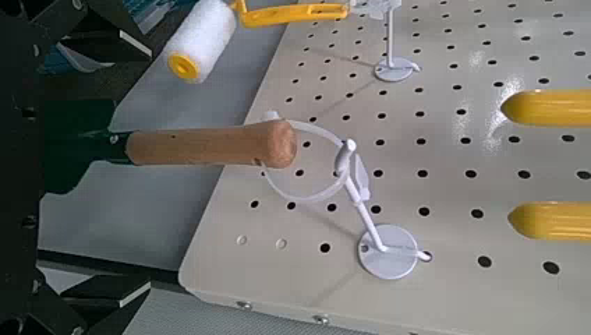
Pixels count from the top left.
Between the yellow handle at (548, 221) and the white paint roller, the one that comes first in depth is the yellow handle.
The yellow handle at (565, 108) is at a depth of 9.2cm.
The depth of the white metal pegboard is 20.4cm.
